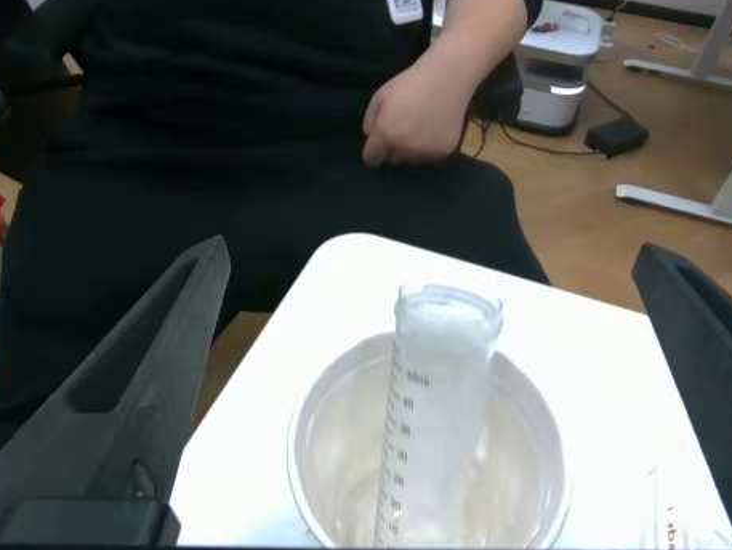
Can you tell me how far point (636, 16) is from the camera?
99.78 inches

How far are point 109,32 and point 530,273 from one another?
0.53m

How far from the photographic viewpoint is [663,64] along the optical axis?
211.1cm

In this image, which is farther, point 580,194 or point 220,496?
point 580,194

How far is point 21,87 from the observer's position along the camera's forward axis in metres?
0.60

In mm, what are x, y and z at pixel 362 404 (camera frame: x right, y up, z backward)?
(-1, -38, -152)

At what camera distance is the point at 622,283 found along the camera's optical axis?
127.6 cm

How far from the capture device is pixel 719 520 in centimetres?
20.9

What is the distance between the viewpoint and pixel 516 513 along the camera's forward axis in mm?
142

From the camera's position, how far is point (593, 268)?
1307mm

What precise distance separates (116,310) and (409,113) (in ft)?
1.16

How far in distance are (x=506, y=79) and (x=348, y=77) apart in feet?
0.62

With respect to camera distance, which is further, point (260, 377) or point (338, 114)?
point (338, 114)

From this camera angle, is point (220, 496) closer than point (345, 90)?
Yes

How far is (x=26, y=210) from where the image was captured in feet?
1.79

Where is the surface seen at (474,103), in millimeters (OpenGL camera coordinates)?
(127, 198, -594)

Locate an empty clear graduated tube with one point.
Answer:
(428, 416)

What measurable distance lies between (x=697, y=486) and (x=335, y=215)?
0.39 metres
